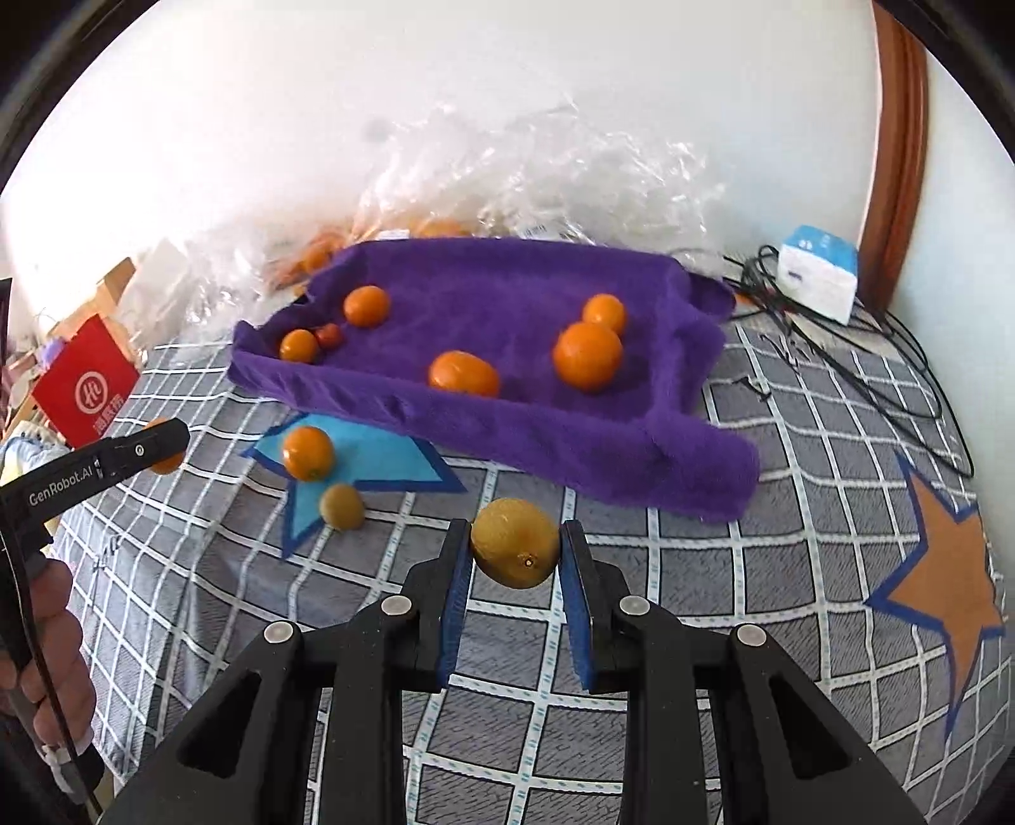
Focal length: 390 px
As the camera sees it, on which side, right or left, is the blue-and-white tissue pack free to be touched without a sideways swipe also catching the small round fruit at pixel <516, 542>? Right.
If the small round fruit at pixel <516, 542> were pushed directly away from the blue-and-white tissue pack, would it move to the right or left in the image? Left.
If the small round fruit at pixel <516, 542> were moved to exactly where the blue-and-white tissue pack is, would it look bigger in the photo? No.
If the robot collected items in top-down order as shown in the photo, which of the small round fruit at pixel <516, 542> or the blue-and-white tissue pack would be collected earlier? The blue-and-white tissue pack.
